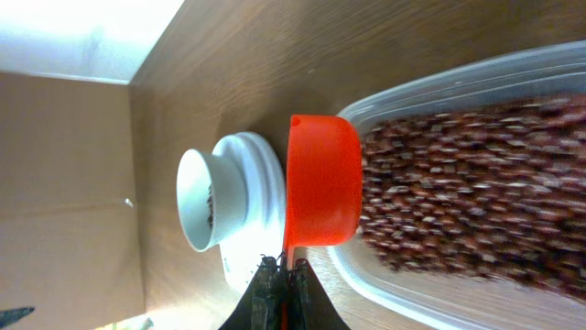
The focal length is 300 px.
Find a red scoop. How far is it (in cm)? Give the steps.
Pixel: (320, 183)
Edge pixels: (322, 245), (326, 116)
Span in pixels = sqrt((326 - 322)**2 + (245 - 116)**2) = 129 px
Real span ~ 5.4 cm
Distance = focal length * real span / span in pixels = 300 * 5.4 / 129 = 12.6 cm
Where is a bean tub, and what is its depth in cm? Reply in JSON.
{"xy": [439, 82], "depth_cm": 13.5}
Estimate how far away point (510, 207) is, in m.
0.14
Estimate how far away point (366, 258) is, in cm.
18.8
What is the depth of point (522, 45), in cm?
16.9
